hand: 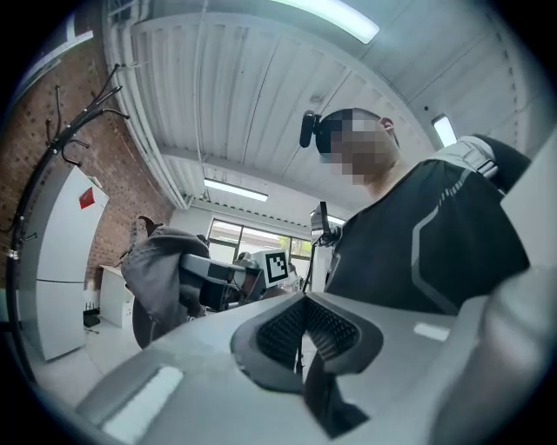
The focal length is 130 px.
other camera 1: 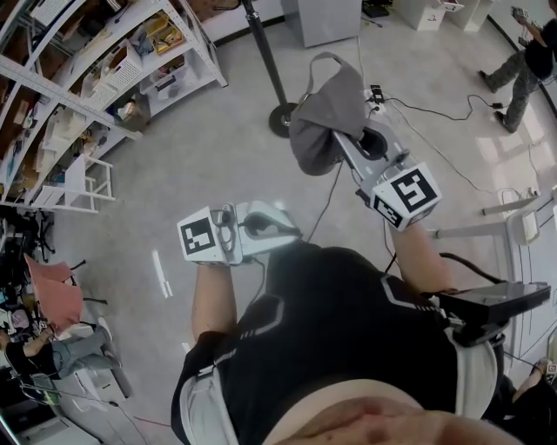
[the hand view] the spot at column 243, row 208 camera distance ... 3.47 m
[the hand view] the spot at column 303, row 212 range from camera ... 3.30 m
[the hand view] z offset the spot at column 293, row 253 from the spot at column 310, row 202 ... 1.04 m
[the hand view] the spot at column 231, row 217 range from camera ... 3.58 m
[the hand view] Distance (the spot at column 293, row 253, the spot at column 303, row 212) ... 1.36 m
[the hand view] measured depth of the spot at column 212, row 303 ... 0.20 m
